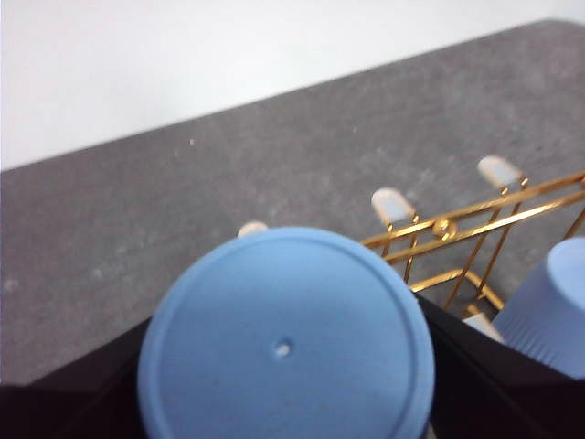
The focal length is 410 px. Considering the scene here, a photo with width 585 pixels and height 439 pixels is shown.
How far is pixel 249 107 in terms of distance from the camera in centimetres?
60.1

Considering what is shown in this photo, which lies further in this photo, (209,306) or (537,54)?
(537,54)

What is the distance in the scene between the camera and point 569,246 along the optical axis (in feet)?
0.722

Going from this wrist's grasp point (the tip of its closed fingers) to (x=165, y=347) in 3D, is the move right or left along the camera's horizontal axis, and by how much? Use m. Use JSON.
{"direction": "left", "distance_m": 0.024}

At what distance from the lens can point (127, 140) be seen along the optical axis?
552 mm

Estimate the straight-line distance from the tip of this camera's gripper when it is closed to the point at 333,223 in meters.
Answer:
0.307

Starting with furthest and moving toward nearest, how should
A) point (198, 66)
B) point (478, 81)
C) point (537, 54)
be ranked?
point (537, 54)
point (478, 81)
point (198, 66)

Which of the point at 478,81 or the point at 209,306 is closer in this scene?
the point at 209,306

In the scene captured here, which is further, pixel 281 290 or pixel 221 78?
pixel 221 78

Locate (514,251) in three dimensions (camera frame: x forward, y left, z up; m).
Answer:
(0.405, -0.208, -0.031)

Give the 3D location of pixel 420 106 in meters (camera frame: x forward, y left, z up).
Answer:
(0.586, -0.170, 0.160)

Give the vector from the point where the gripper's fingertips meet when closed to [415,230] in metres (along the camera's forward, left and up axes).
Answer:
(0.064, -0.055, 0.022)

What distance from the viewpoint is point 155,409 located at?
2.12 inches

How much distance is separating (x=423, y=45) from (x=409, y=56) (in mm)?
28

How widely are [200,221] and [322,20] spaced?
1.106 ft

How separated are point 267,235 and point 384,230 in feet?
1.155

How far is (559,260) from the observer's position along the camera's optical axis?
0.702ft

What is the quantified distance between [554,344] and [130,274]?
347mm

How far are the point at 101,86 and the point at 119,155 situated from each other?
84 mm

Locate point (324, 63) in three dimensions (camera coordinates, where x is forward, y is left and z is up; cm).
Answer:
(62.4, -3.8, 23.5)

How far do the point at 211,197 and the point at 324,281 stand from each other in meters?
0.404

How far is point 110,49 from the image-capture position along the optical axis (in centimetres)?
48.0

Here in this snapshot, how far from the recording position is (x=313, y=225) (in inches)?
17.19

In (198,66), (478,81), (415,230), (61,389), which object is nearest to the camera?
(61,389)

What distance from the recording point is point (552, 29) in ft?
2.448

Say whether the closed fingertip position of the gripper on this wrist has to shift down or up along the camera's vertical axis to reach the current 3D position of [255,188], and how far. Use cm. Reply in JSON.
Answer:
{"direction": "up", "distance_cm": 6.3}

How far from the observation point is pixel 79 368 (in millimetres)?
71
